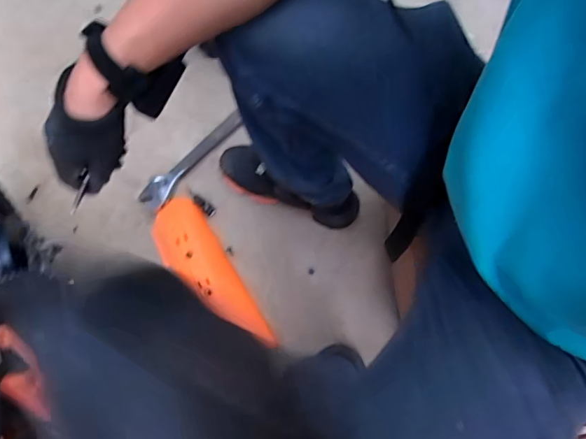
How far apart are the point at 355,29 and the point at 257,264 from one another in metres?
0.475

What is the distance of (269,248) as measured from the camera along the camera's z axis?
2.576ft

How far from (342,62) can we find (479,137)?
140 mm

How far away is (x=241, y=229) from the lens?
2.672 feet

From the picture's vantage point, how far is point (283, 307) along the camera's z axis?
75.4 cm

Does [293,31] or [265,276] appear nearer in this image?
[293,31]

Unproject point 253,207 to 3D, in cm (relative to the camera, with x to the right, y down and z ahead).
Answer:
(-7.7, -2.4, 83.4)

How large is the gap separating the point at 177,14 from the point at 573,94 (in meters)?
0.281

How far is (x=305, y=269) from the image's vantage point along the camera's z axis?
2.574ft

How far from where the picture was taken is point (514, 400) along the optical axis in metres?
0.333

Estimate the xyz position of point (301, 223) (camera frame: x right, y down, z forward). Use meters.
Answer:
(0.015, 0.007, 0.808)

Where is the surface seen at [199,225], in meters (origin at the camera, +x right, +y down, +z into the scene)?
(-0.177, 0.011, 0.806)

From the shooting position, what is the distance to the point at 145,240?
0.802 m

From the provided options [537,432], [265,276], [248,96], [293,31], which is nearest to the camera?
[537,432]

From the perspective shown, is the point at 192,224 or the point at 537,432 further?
the point at 192,224

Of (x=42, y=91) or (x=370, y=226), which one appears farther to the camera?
(x=42, y=91)

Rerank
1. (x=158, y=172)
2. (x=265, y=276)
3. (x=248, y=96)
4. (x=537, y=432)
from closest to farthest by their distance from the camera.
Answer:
(x=537, y=432)
(x=248, y=96)
(x=265, y=276)
(x=158, y=172)

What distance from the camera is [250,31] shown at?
1.213 feet

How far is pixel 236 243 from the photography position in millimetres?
800

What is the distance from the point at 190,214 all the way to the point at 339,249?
0.290 m

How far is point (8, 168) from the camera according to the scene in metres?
0.861

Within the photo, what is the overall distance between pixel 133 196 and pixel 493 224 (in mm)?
682

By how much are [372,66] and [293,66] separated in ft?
0.244
